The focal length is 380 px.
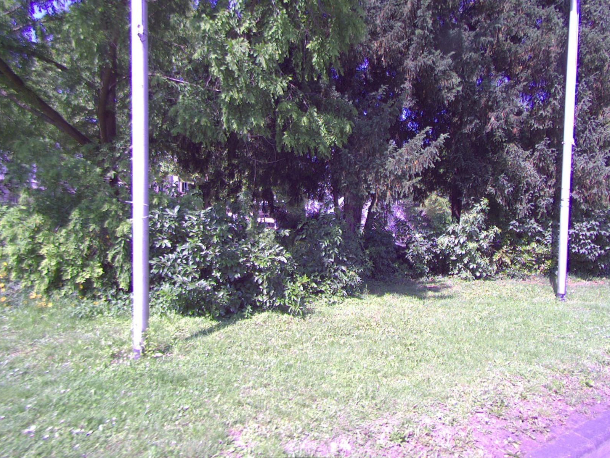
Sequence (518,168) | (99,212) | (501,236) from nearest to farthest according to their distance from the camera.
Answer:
(99,212) → (518,168) → (501,236)

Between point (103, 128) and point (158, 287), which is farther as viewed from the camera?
point (103, 128)

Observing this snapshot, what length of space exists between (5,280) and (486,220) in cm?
1122

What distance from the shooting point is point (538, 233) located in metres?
9.96

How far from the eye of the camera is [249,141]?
322 inches

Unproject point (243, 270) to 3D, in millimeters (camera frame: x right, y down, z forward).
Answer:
(-877, 565, 5328)

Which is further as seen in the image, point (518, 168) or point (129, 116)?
point (518, 168)

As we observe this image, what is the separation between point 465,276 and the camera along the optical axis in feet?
31.1

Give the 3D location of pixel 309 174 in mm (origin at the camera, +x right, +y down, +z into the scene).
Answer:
(123, -1611, 11500)

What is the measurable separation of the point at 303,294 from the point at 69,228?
3646 mm

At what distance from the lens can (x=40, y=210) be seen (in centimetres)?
504

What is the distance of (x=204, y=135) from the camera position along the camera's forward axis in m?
5.56

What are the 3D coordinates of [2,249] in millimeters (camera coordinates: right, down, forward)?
(-4094, 263, 5063)

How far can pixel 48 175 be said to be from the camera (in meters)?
4.98

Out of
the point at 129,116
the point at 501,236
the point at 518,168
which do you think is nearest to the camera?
the point at 129,116

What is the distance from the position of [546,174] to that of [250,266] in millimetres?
8424

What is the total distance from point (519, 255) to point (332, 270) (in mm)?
5897

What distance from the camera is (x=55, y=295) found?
5.21 m

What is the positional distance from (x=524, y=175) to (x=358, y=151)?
5.52 m

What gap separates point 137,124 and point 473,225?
8536 millimetres

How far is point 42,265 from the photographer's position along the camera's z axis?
5.19 meters

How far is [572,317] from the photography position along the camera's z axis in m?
5.47

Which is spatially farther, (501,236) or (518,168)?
(501,236)
